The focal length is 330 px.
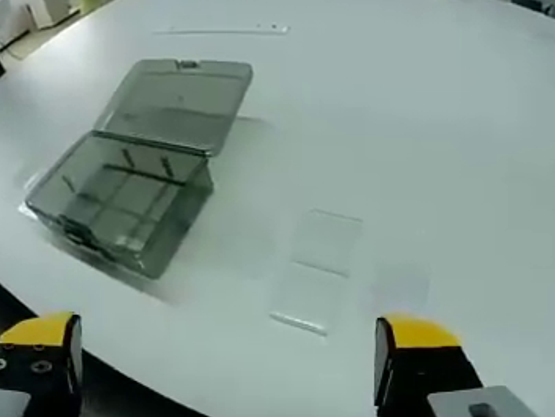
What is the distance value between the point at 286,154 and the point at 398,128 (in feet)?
0.470

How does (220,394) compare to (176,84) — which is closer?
(220,394)

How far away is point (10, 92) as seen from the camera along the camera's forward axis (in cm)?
54.2

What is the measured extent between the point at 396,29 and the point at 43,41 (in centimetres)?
449.8

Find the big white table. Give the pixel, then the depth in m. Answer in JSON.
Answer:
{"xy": [444, 137], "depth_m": 0.360}

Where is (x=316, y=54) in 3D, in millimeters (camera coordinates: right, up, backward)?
(72, 247, -498)

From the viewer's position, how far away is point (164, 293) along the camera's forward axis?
0.842 feet

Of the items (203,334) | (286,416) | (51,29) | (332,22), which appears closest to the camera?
(286,416)

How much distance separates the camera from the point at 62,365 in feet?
0.226

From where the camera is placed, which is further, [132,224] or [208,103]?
[208,103]

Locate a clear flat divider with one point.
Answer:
(316, 269)

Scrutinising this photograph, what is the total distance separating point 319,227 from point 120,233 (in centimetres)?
18.8

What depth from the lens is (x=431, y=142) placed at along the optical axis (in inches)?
13.98

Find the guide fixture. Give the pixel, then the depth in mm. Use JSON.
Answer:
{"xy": [124, 188], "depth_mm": 330}

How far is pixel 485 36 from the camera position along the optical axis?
0.559m

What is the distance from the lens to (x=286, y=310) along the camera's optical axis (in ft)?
0.811

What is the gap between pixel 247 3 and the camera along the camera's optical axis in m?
0.704

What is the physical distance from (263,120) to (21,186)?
335 millimetres

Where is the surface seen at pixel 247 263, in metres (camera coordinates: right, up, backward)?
(-0.024, -0.046, -0.274)

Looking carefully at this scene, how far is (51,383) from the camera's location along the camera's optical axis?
0.061 meters
